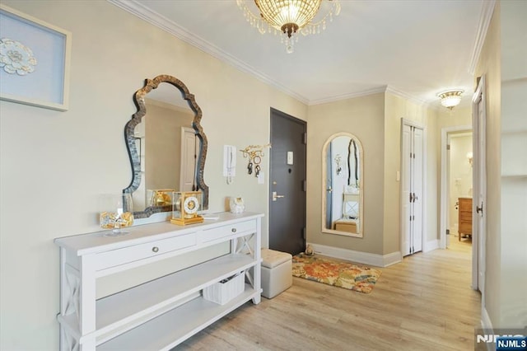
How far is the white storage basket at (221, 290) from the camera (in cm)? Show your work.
Endpoints: (202, 296), (245, 277)
True size ≈ 42.5 cm
Size in pixels = √((245 - 202)² + (296 - 277)²) = 47 px
Focal length ≈ 260 px
Distance from the camera = focal length · true size / size in pixels = 260 · 42.5 / 47 = 235.1 cm
